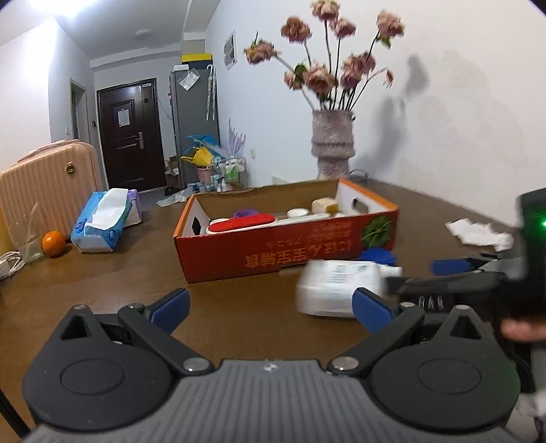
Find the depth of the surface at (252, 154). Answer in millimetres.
2074 millimetres
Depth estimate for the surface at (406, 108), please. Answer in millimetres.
648 millimetres
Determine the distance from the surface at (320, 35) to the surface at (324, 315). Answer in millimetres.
1173 millimetres
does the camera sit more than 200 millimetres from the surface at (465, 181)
yes
